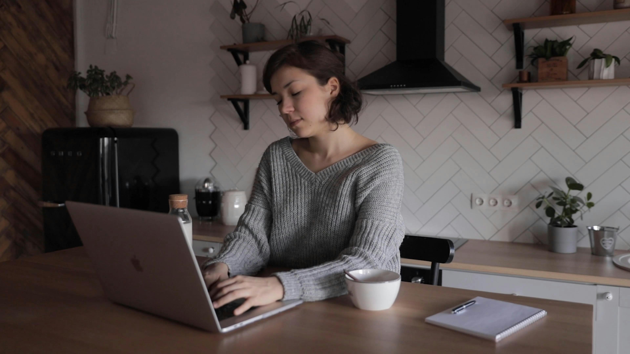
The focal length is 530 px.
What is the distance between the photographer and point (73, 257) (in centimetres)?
147

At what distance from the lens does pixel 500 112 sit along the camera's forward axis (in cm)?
251

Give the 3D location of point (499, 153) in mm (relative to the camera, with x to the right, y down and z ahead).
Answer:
(875, -112, 2531)

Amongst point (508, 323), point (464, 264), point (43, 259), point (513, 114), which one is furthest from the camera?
point (513, 114)

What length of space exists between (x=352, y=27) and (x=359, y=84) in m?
0.54

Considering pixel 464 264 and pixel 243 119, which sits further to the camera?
pixel 243 119

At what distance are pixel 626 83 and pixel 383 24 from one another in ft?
3.73

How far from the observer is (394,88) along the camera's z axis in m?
2.32

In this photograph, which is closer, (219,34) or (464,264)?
(464,264)

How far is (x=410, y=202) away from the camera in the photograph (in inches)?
108

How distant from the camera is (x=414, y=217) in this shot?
8.96 ft

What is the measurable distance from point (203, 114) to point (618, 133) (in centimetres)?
223

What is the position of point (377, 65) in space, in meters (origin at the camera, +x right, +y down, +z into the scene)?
(0.32, -0.57, 2.75)

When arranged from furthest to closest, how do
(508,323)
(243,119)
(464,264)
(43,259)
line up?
(243,119)
(464,264)
(43,259)
(508,323)

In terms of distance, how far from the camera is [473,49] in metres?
2.55

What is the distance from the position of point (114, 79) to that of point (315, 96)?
84.8 inches

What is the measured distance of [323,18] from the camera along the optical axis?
2.88 meters

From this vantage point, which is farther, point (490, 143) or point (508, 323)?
point (490, 143)

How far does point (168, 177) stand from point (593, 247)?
7.66ft

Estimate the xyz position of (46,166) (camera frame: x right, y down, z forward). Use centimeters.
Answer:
(-159, -6, 317)

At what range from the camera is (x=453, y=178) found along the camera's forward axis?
263cm

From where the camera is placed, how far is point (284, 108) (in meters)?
1.41

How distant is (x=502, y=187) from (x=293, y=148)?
1347mm
